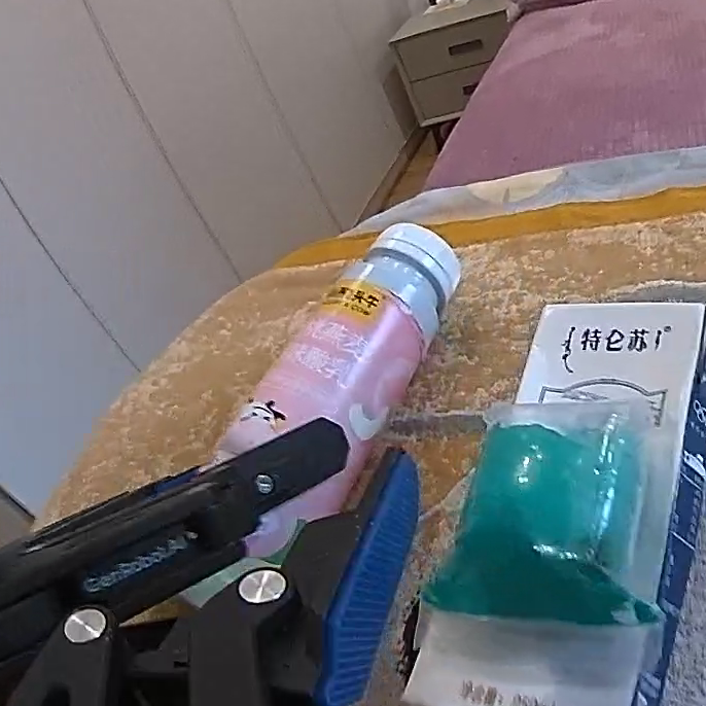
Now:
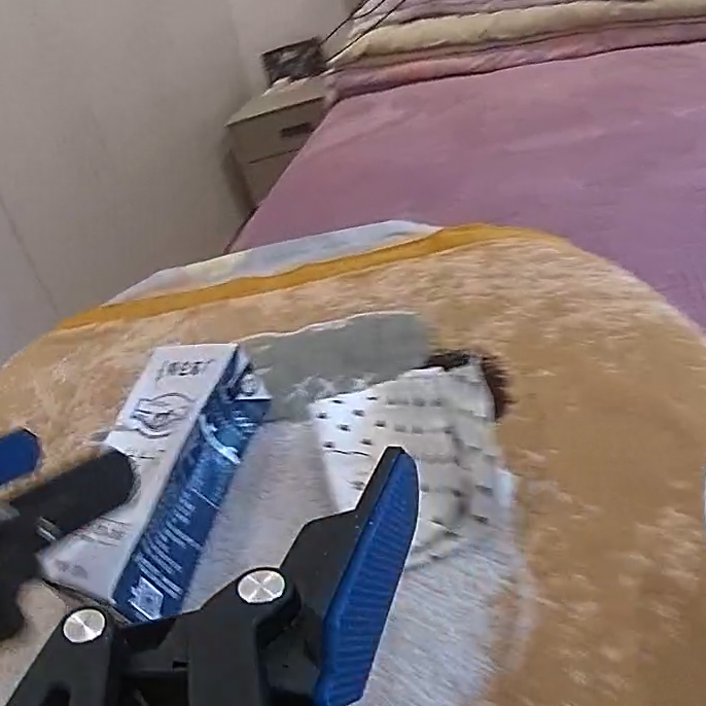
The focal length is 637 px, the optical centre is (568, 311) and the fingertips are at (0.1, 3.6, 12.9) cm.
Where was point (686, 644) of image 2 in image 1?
out of view
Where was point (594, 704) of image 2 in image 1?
out of view
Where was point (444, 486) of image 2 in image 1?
out of view
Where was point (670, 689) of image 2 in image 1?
out of view
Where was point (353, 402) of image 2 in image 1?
out of view
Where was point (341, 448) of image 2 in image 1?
out of view
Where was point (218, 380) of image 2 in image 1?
[696, 358]
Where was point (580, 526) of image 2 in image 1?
out of view
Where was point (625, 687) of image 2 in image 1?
out of view
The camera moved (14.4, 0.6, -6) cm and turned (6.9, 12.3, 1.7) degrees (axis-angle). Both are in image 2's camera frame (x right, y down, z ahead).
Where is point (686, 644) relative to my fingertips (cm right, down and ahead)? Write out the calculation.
In image 1: out of view, so can't triangulate
Depth by eye ≈ 16.5 cm
Right of the camera ≈ 3.4 cm
Down from the camera ≈ 9.7 cm
Offset = (right, down, depth) − fingertips = (3.4, 9.7, 16.5) − (0.1, 3.6, 12.9) = (3.3, 6.1, 3.6) cm
Is that point where the fingertips would close? no
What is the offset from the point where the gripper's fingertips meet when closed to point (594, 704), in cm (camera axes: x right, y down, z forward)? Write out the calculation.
In image 1: out of view, so can't triangulate
Depth by eye ≈ 15.6 cm
Right of the camera ≈ 0.7 cm
Down from the camera ≈ 11.2 cm
Offset = (right, down, depth) − fingertips = (0.7, 11.2, 15.6) − (0.1, 3.6, 12.9) = (0.6, 7.6, 2.7) cm
Is that point where the fingertips would close? no
